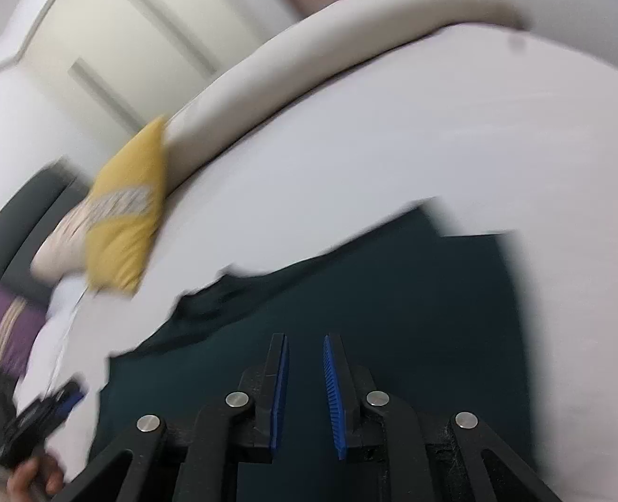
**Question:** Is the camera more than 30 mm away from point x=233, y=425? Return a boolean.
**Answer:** True

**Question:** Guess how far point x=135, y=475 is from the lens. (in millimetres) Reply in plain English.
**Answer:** The camera is 40 mm from point x=135, y=475.

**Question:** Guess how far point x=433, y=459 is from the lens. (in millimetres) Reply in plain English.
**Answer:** 57 mm from the camera.

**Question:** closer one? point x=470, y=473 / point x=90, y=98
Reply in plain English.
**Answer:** Point x=470, y=473, I think.

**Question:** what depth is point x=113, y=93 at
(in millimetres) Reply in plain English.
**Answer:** The depth is 1676 mm.

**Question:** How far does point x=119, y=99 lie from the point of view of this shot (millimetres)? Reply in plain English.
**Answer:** It's roughly 1733 mm from the lens.

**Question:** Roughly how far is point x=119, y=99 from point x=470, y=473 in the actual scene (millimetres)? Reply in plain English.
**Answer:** Just about 2629 mm.

